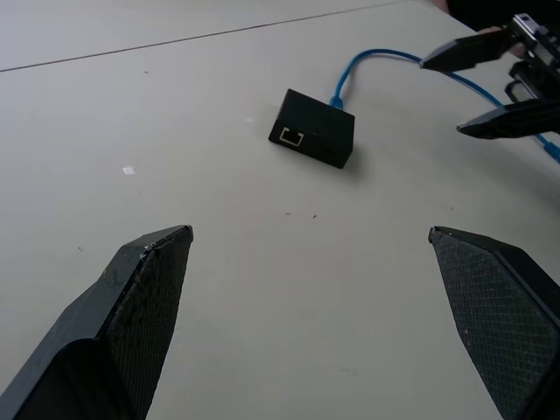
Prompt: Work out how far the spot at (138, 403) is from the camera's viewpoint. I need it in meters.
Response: Estimated at 0.066 meters.

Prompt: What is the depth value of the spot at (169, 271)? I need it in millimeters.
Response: Somewhere near 82 millimeters.

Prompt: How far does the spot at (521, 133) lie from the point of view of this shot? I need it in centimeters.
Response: Close to 25.3 centimeters.

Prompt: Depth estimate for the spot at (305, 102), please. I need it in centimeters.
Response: It's 24.8 centimeters away.

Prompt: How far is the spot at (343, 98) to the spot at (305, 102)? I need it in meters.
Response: About 0.067 meters, straight-line.

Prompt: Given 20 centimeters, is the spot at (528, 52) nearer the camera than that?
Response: No.

